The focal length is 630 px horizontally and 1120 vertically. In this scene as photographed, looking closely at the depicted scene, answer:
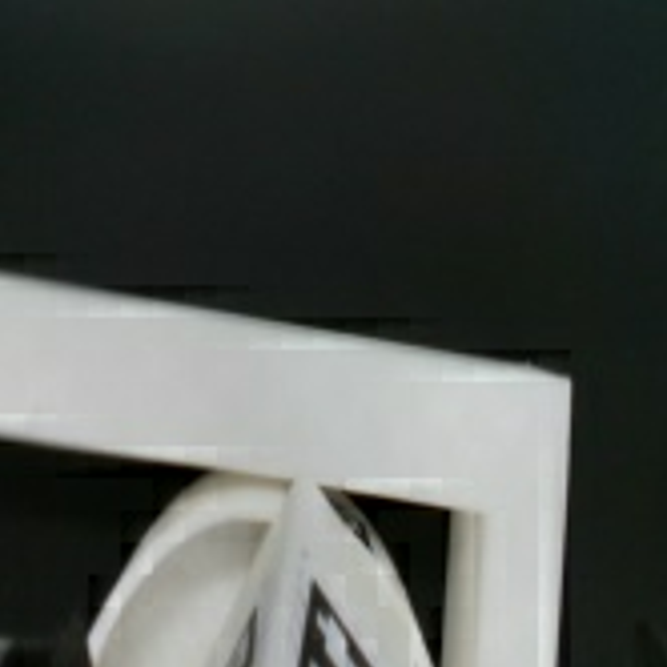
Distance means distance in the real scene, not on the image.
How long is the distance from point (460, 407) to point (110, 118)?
0.10 m

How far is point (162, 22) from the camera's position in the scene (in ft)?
0.58

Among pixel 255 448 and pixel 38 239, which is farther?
pixel 38 239

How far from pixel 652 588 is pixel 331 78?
0.418 ft

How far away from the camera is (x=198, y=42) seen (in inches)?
6.95

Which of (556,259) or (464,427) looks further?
(556,259)

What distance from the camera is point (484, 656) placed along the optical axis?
0.16 meters

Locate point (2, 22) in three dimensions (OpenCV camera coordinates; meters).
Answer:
(-0.090, -0.048, 0.172)

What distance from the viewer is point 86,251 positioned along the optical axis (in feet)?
0.58

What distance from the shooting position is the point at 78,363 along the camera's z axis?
0.478ft

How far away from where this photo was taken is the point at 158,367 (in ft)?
0.48

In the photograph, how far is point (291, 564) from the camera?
0.12 metres

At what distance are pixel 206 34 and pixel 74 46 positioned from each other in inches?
1.42

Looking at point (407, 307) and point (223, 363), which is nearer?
point (223, 363)

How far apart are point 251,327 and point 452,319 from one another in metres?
0.06

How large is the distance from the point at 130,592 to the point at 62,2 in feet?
0.30

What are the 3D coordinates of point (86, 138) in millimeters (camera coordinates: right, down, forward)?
(-68, -30, 175)

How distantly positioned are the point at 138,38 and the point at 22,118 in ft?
0.11

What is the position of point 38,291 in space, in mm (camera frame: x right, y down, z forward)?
(-68, -5, 144)

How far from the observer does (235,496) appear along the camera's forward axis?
151 mm

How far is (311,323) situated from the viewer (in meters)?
0.18
